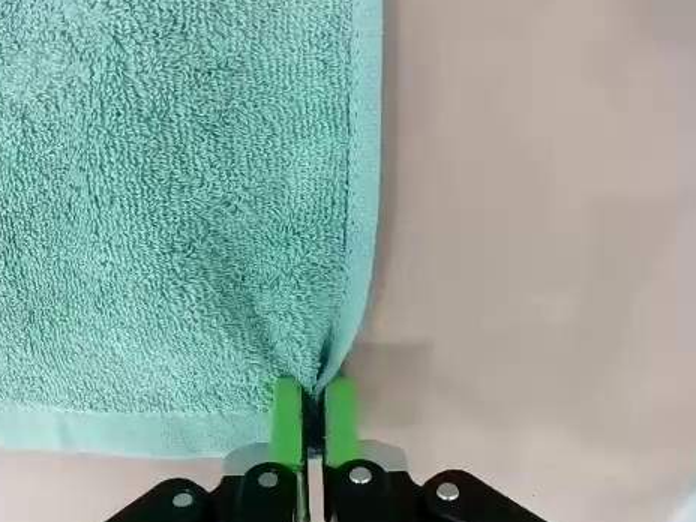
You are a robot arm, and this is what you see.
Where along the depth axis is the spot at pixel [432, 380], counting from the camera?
6.3 inches.
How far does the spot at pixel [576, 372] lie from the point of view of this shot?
6.3 inches.
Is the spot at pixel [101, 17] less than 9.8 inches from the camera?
Yes.
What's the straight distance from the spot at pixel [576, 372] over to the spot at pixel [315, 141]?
4.2 inches.
